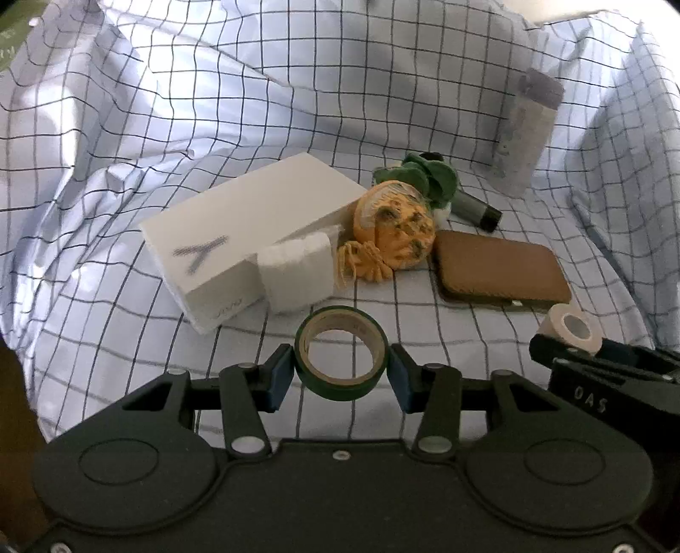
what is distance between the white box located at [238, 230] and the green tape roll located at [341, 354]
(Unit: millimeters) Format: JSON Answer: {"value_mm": 116}
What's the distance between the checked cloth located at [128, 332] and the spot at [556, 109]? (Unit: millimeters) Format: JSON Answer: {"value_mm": 520}
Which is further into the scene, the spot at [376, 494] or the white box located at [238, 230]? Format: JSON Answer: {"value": "white box located at [238, 230]"}
